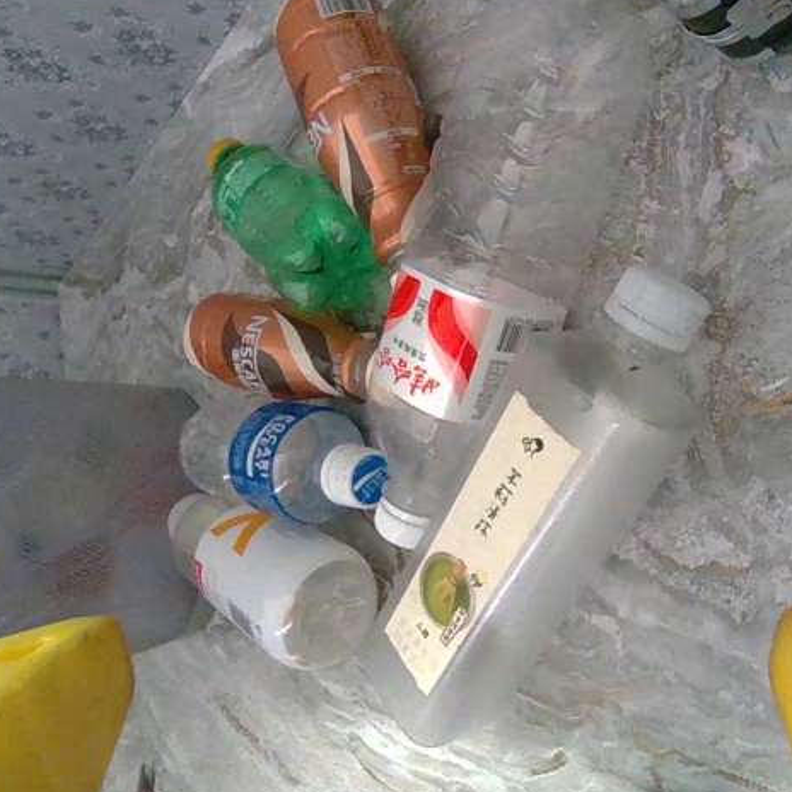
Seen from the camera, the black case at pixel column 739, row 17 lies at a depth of 19 centimetres.
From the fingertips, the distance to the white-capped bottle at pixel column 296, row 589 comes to 25 centimetres.
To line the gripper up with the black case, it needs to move 8 centimetres right.
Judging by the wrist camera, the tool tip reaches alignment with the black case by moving up.
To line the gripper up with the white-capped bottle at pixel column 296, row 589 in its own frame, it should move 7 centimetres left and 15 centimetres down.
